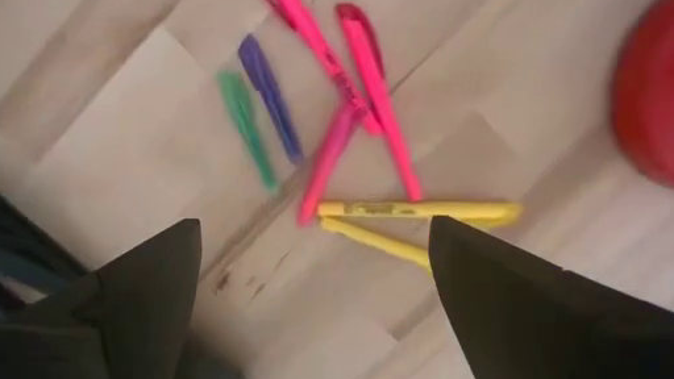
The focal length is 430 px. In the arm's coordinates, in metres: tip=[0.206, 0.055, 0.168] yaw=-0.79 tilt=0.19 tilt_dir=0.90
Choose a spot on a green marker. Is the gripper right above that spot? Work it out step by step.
Green marker: pixel (234, 91)
Going straight down, the gripper lands at: (298, 143)
Gap right in the image: about -0.042 m
Gap up in the image: about 0.034 m
Image right, in the arm's axes = (cos(yaw), sin(yaw)) = (cos(-0.79), sin(-0.79)) = (0.704, -0.710)
Image up, in the arm's axes = (-sin(yaw), cos(yaw)) = (0.710, 0.704)
Move = gap right * image right + gap up * image up = -0.042 * (0.704, -0.710) + 0.034 * (0.710, 0.704) = (-0.005, 0.054) m
Goal = tip + move = (0.206, 0.055) + (-0.005, 0.054) = (0.201, 0.109) m
Distance to move = sqrt((-0.005)^2 + 0.054^2) = 0.054 m
Lined up (within 0.02 m)? 0.054 >= 0.02, so no
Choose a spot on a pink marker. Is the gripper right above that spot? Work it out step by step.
Pink marker: pixel (357, 28)
Going straight down, the gripper lands at: (298, 143)
Gap right in the image: about 0.035 m
Gap up in the image: about 0.074 m
Image right, in the arm's axes = (cos(yaw), sin(yaw)) = (cos(-0.79), sin(-0.79)) = (0.704, -0.710)
Image up, in the arm's axes = (-sin(yaw), cos(yaw)) = (0.710, 0.704)
Move = gap right * image right + gap up * image up = 0.035 * (0.704, -0.710) + 0.074 * (0.710, 0.704) = (0.077, 0.027) m
Goal = tip + move = (0.206, 0.055) + (0.077, 0.027) = (0.283, 0.082) m
Distance to move = sqrt(0.077^2 + 0.027^2) = 0.082 m
Lined up (within 0.02 m)? 0.082 >= 0.02, so no
